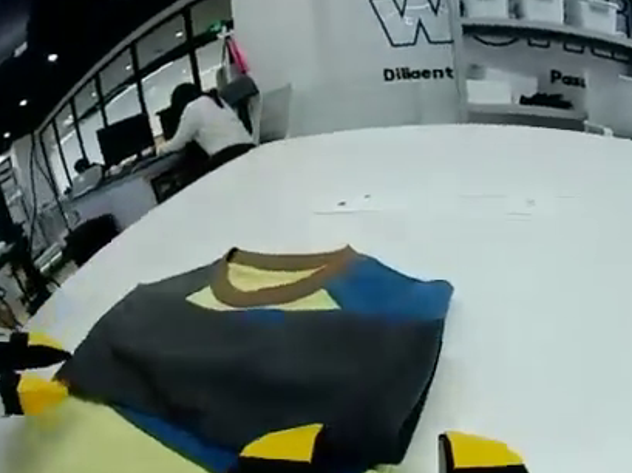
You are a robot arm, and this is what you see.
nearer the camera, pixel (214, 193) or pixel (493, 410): pixel (493, 410)
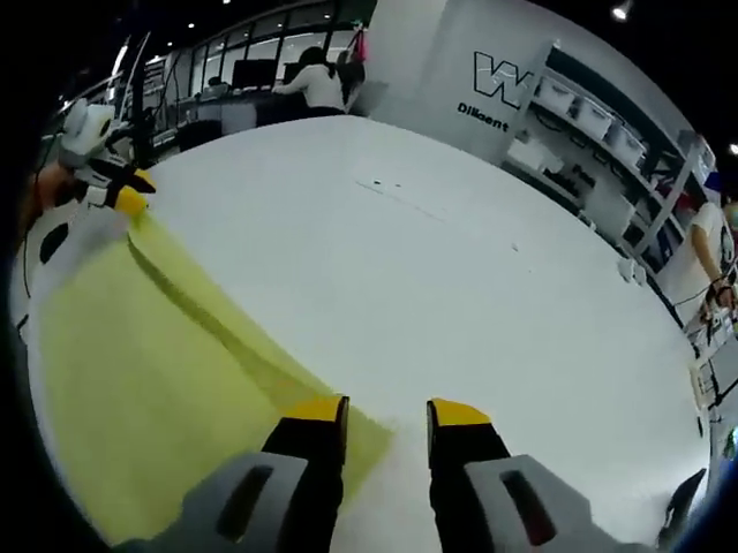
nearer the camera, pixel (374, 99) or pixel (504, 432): pixel (504, 432)
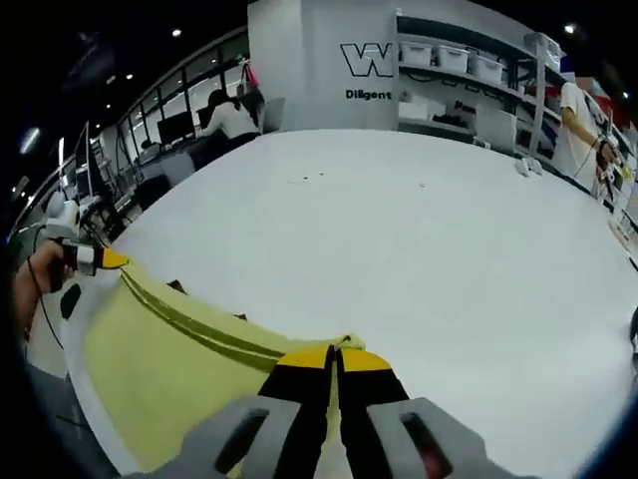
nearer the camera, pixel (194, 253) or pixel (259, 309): pixel (259, 309)
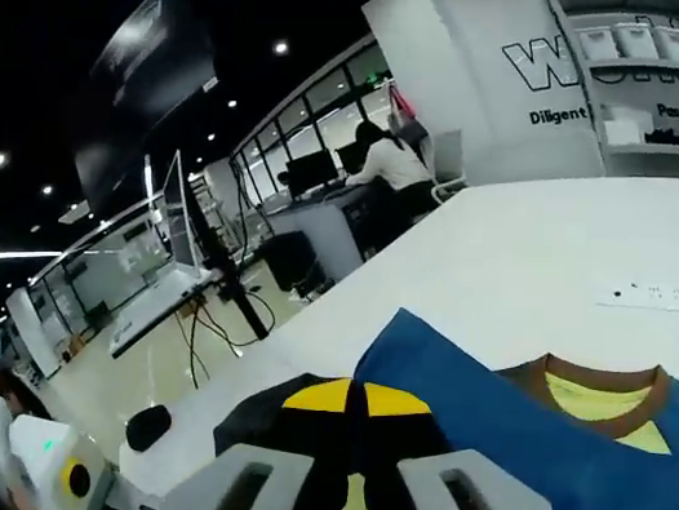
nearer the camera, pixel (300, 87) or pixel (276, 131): pixel (300, 87)
